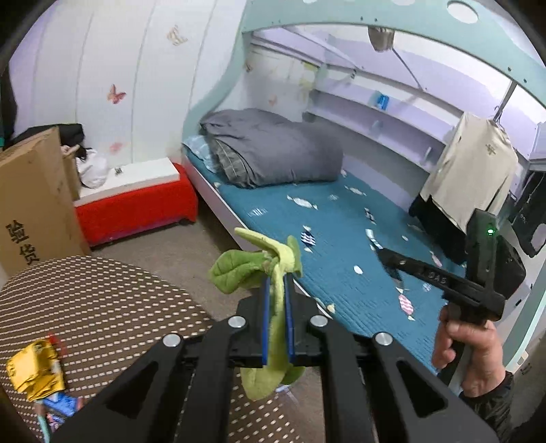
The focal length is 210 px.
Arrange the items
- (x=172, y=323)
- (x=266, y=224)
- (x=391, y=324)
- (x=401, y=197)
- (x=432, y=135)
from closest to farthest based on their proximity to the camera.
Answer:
(x=172, y=323) → (x=391, y=324) → (x=266, y=224) → (x=432, y=135) → (x=401, y=197)

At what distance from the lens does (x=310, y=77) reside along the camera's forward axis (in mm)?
1576

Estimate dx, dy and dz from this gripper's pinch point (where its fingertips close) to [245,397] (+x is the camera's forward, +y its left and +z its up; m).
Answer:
(0.047, 0.033, -0.158)

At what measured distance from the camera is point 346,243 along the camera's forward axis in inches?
36.38

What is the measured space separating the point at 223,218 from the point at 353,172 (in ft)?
4.022

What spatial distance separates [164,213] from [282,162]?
31.03 inches

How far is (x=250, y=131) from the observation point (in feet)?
3.718

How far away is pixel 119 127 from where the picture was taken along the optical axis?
0.947 metres

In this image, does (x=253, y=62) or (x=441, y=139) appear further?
(x=253, y=62)

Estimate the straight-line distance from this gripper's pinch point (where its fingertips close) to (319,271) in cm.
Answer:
65.1

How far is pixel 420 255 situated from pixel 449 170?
509 millimetres

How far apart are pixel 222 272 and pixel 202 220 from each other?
55.31 inches

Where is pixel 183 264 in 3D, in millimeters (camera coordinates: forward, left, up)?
(1139, 536, -216)

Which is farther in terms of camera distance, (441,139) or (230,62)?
(230,62)

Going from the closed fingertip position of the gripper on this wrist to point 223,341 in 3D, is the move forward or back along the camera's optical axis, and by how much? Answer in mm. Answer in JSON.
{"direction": "back", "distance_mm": 68}

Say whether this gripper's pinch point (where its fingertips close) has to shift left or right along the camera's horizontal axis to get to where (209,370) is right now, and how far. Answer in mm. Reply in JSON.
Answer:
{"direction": "left", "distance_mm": 19}

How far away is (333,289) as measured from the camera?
690mm

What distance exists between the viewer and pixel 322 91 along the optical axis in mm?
1571

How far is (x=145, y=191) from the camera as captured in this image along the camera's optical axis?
102.2 centimetres

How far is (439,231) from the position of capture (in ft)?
3.383

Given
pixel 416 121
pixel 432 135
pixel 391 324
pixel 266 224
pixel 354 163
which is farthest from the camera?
pixel 354 163

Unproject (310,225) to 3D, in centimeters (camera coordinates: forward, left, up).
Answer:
(97.3, -16.4, 1.1)

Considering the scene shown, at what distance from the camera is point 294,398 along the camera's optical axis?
0.697 metres

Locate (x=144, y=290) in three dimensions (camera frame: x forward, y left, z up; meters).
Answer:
(0.250, 0.187, -0.090)

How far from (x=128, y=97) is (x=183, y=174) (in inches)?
26.25

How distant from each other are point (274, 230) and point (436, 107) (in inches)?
57.92

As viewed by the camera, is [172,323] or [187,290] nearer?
[172,323]
